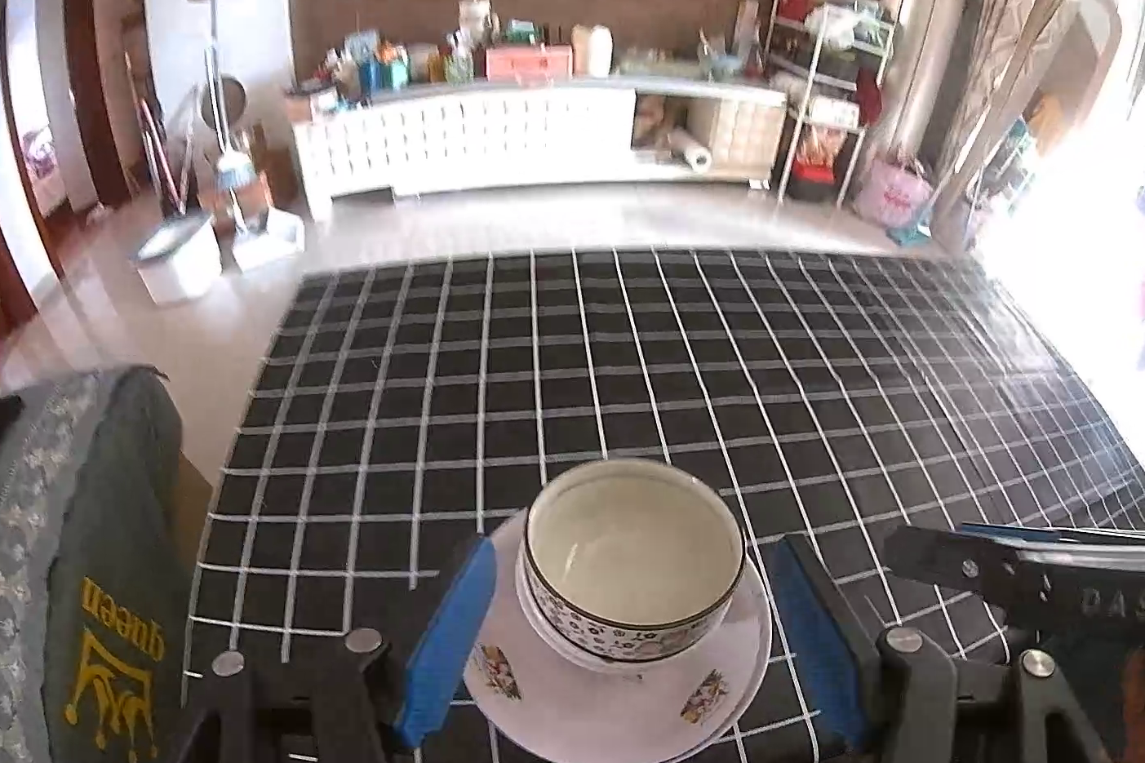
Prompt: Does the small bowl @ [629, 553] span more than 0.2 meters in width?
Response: nope

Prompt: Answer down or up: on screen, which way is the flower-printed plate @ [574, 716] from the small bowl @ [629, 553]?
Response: down

